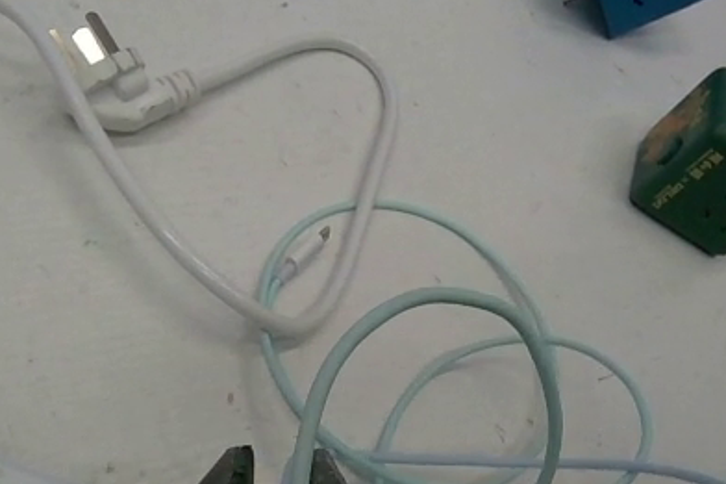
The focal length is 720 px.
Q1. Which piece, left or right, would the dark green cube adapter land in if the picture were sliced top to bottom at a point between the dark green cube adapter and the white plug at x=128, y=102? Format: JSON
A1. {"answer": "right"}

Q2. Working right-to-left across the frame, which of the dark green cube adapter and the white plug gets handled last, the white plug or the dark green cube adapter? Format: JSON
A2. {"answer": "the white plug"}

